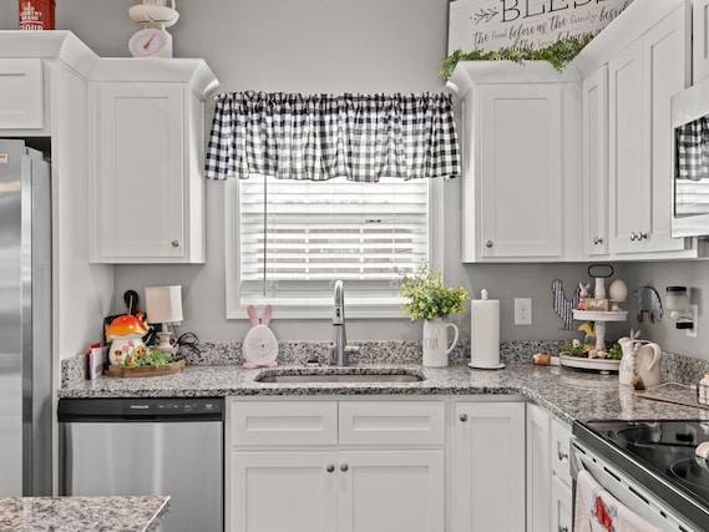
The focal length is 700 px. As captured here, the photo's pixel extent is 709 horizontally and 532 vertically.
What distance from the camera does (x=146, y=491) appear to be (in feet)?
8.85

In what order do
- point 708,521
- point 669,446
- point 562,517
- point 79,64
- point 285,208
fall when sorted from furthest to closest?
1. point 285,208
2. point 79,64
3. point 562,517
4. point 669,446
5. point 708,521

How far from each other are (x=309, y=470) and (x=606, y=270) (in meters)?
1.72

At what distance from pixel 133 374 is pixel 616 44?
7.80ft

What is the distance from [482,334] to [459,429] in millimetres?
543

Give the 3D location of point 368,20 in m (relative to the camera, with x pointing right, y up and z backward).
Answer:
(0.07, 1.19, -3.39)

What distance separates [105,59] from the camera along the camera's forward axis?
119 inches

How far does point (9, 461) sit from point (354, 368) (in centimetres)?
145

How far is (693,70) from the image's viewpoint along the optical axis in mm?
2087

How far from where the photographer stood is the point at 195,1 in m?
3.38

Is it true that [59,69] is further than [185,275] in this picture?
No

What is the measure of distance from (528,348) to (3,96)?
2.53 meters

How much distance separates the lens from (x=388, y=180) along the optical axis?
347 cm

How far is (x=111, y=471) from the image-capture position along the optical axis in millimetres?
2705

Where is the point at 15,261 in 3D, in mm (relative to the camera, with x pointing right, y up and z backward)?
(-1204, 18, -2486)

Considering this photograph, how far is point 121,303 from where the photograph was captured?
336cm

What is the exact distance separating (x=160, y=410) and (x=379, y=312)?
1165mm

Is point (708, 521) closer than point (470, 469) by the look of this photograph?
Yes

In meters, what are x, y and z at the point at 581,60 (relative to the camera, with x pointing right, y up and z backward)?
(0.96, 0.87, -2.95)

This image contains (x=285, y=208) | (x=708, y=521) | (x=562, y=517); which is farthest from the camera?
(x=285, y=208)

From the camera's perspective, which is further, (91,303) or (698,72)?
(91,303)

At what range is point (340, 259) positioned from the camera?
346cm

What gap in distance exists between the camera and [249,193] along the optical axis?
3.45 meters
